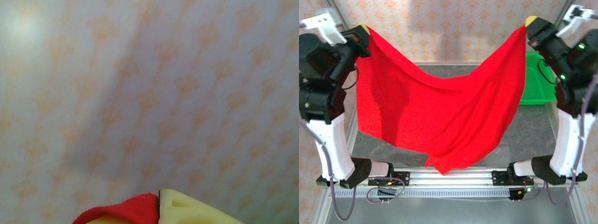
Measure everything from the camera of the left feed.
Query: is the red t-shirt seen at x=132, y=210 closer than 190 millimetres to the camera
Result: Yes.
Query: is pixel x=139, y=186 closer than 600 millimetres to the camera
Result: No.
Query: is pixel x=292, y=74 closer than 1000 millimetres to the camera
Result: Yes.
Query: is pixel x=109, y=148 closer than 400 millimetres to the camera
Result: No.
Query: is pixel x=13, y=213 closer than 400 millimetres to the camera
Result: No.
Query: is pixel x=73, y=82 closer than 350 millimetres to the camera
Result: No.
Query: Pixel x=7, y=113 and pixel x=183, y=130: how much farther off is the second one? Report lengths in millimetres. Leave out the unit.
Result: 107
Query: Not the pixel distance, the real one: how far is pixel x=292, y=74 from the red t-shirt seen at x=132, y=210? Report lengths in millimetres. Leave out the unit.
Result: 690
